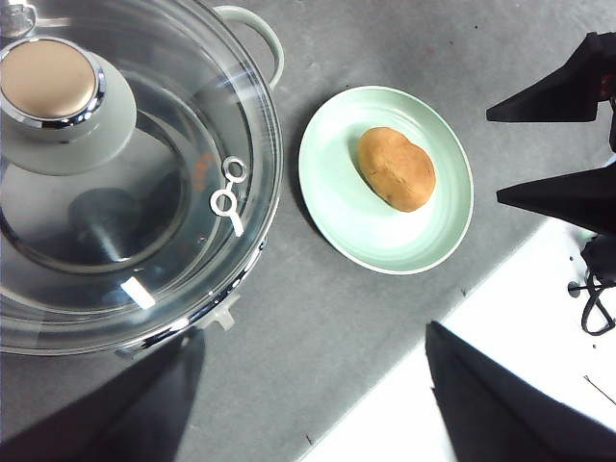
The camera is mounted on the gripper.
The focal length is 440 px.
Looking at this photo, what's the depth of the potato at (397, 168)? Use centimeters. 43.7 cm
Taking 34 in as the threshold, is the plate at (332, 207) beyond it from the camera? No
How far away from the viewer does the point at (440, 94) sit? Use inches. 20.9 in
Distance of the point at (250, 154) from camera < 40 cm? Yes
